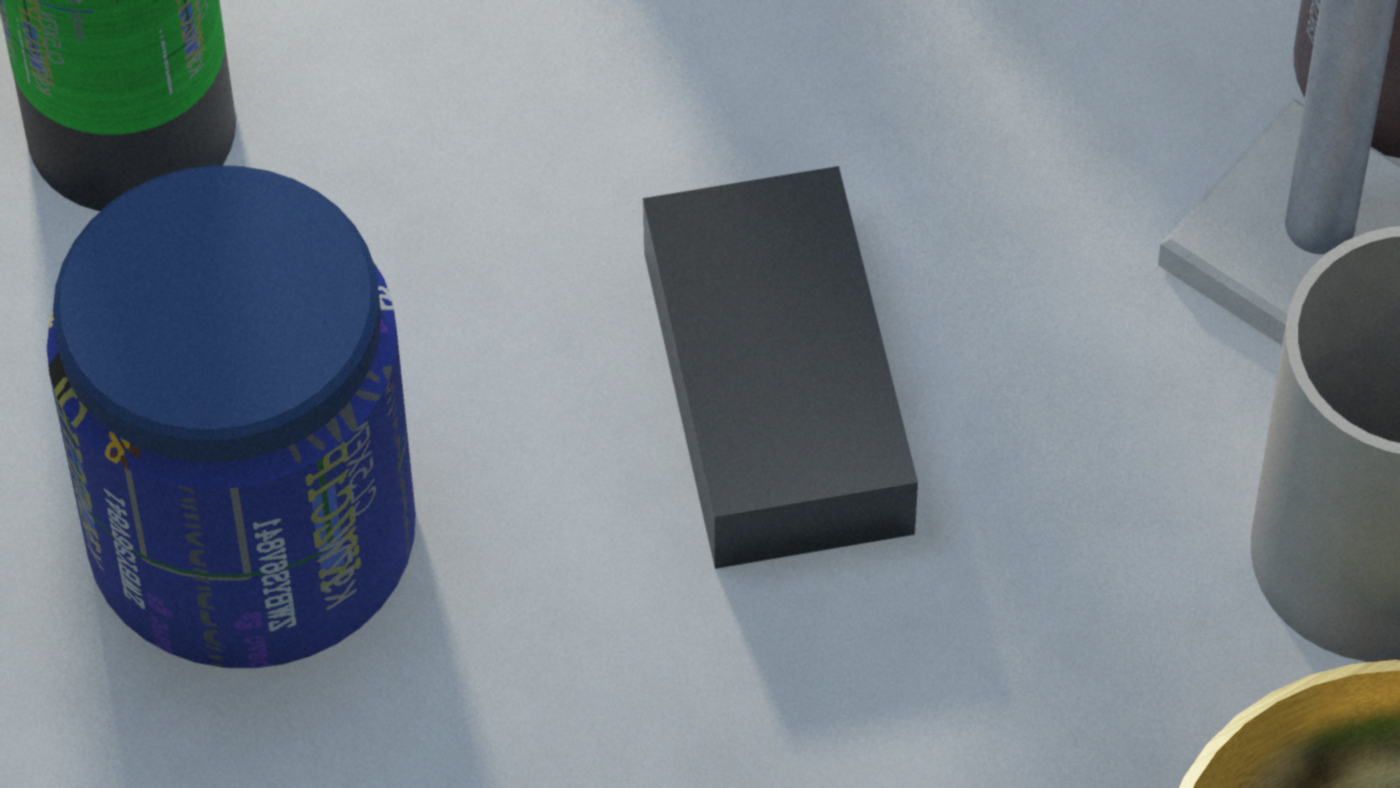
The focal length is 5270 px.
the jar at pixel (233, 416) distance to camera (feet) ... 4.3
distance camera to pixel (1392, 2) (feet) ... 4.5
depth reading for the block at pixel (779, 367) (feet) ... 4.7
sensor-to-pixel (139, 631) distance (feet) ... 4.6
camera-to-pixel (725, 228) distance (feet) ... 4.8
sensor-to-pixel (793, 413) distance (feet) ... 4.7
